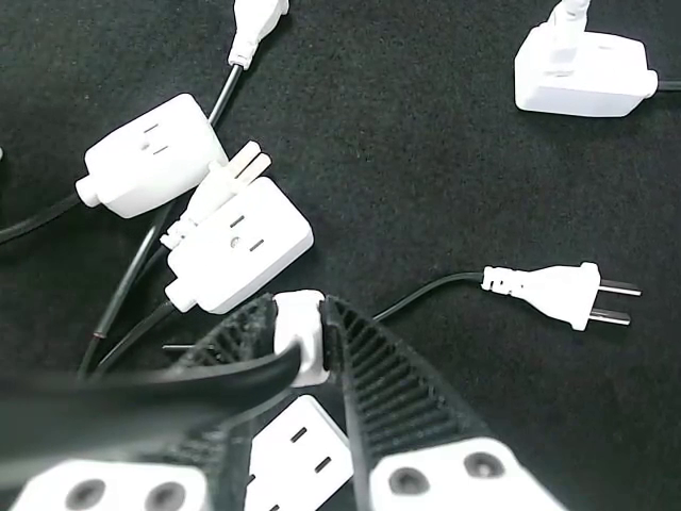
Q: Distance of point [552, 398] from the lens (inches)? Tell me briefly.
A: Maybe 6.9in.
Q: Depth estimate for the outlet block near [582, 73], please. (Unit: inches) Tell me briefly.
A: 7.4in or so.
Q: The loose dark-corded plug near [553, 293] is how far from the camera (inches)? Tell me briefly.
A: 6.9in, roughly.
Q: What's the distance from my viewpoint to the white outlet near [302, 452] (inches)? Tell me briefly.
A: Around 6.5in.
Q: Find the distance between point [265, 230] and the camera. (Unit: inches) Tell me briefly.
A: Roughly 6.8in from the viewpoint.
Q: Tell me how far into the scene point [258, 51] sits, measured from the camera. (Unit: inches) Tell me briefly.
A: Roughly 8.6in from the viewpoint.
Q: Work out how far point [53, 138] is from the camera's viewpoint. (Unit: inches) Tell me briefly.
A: It's 8.2in away.
